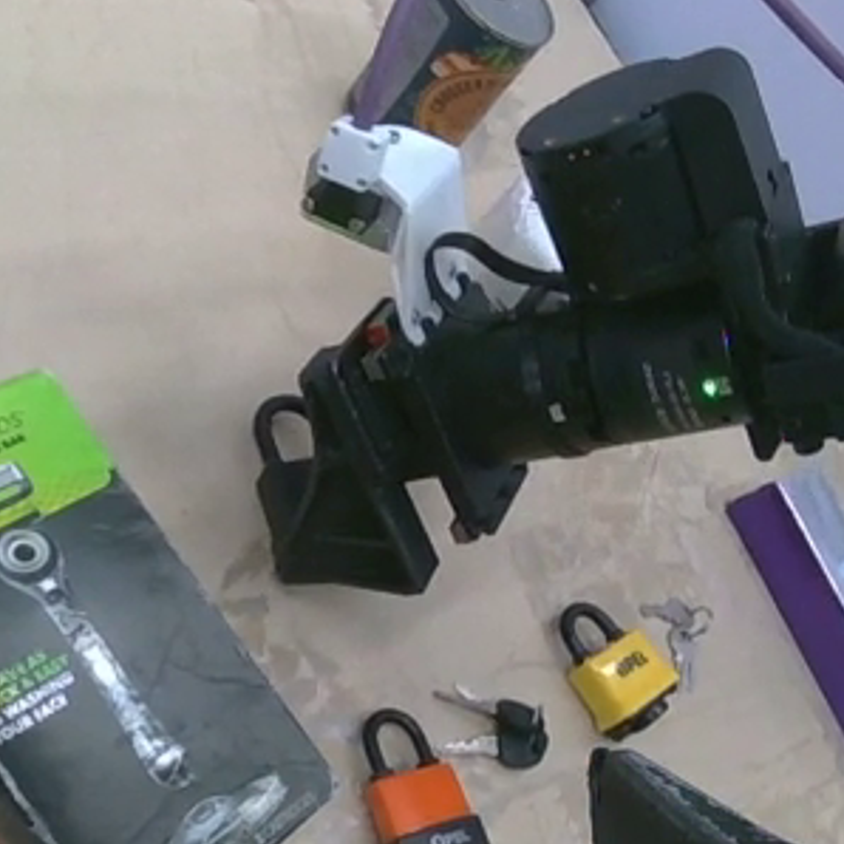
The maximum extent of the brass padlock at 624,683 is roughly 7.1 centimetres.
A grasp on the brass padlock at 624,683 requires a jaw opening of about 4.8 centimetres.
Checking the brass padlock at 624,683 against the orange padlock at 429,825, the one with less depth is the orange padlock.
